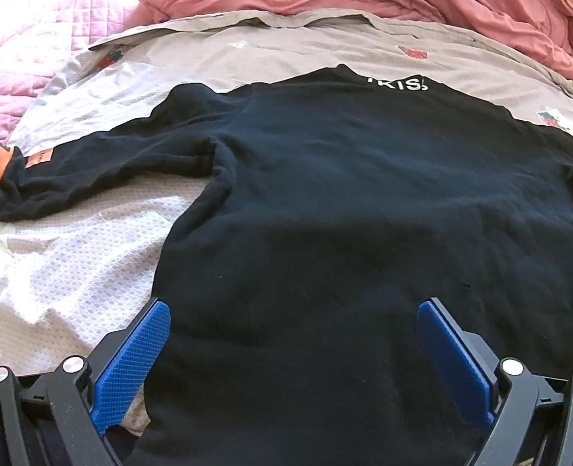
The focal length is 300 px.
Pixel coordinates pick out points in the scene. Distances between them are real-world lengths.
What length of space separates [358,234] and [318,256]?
30 millimetres

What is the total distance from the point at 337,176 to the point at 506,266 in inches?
5.74

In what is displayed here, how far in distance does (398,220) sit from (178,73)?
393mm

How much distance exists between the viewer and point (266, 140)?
262mm

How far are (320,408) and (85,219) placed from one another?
225 mm

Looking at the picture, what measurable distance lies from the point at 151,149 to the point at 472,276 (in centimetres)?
27.0

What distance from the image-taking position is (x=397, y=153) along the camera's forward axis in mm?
262

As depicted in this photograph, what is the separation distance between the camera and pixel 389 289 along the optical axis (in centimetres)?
16.8

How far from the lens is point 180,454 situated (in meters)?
0.120

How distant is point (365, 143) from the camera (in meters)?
0.268

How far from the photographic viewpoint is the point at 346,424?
13.0cm

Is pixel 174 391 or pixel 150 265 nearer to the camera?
pixel 174 391

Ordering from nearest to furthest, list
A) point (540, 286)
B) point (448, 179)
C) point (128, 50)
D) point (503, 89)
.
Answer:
1. point (540, 286)
2. point (448, 179)
3. point (503, 89)
4. point (128, 50)

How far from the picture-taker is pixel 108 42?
0.423 m

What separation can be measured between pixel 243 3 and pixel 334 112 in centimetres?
45.4

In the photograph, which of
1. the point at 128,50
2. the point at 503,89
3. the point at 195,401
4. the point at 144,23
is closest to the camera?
the point at 195,401

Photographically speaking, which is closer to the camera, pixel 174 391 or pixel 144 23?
pixel 174 391

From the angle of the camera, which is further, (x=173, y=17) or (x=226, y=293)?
(x=173, y=17)

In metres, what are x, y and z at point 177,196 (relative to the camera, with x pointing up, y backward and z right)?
(0.029, -0.232, -0.088)

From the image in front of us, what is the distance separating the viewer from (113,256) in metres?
0.187

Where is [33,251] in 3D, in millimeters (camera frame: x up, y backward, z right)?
(-18, -189, -212)

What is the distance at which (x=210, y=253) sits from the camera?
0.585 ft

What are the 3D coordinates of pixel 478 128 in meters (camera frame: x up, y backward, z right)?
(0.124, -0.297, 0.231)
